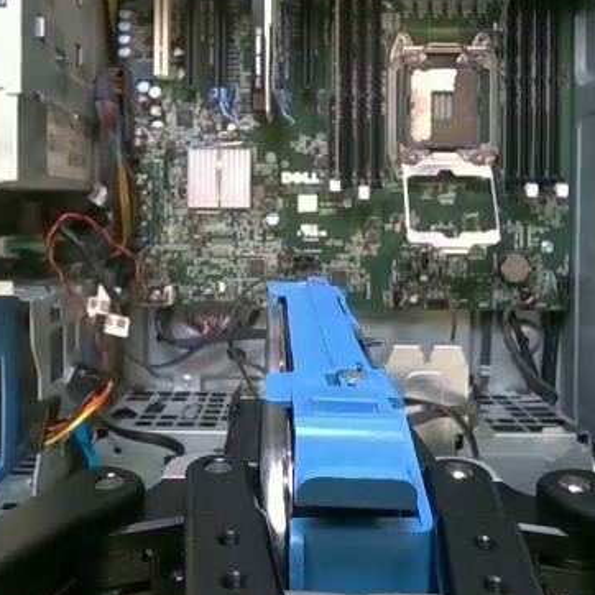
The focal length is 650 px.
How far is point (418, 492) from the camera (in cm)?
9.4
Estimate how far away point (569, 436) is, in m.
0.384
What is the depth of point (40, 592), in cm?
8.5
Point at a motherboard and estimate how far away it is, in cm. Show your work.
Pixel: (352, 112)
Edge pixels: (132, 92), (571, 92)
Apparent size = 571 − 132 = 439 px
Physical size ≈ 31.4 cm
Depth = focal length × physical size / apparent size = 650 × 31.4 / 439 = 46.5 cm
